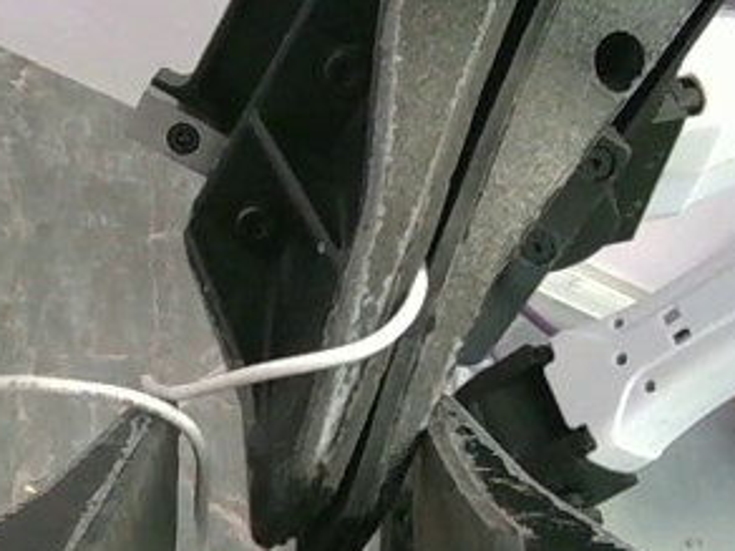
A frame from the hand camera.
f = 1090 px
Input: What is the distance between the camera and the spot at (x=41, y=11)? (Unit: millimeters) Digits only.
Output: 739
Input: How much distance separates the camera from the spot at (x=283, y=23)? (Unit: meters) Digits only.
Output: 0.19
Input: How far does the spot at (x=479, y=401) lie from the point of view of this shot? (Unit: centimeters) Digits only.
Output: 54
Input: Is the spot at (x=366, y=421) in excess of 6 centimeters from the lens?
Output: yes
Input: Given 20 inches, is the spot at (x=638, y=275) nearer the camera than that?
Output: no
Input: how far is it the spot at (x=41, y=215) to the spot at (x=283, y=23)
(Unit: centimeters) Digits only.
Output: 48
